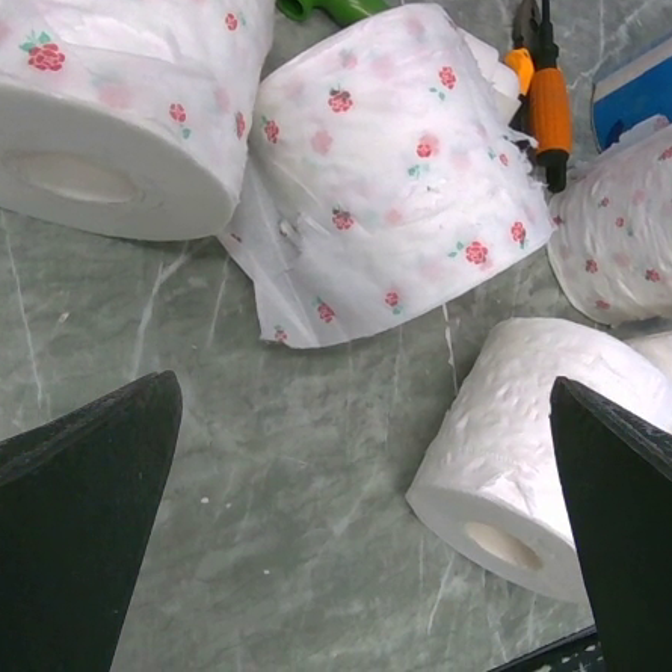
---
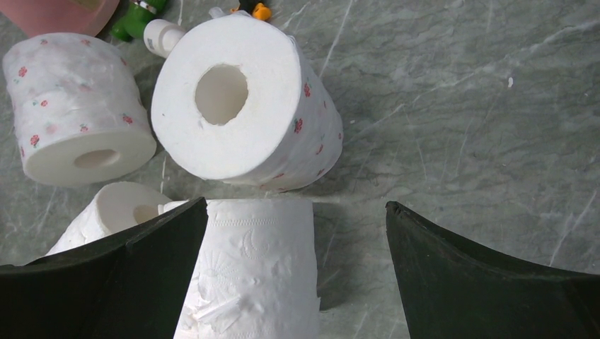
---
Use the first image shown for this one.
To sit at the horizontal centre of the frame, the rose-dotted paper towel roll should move right.
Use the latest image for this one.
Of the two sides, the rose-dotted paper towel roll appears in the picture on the left.
